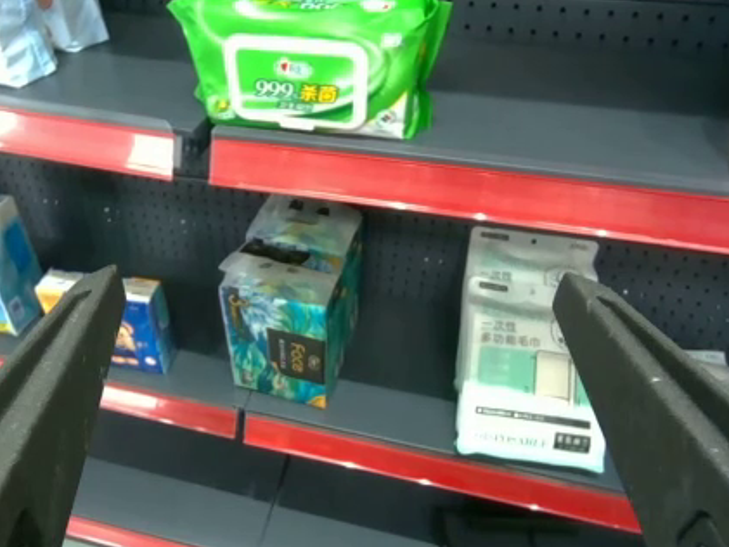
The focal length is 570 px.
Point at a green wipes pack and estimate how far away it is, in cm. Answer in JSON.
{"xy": [305, 64], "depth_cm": 43.5}
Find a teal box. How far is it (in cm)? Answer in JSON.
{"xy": [293, 324], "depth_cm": 65.4}
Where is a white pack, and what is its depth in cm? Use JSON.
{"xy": [530, 369], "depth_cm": 69.8}
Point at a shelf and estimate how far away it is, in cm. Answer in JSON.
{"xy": [529, 177], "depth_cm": 43.4}
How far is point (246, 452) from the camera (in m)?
1.076
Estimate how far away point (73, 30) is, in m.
0.603
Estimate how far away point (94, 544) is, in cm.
100.4
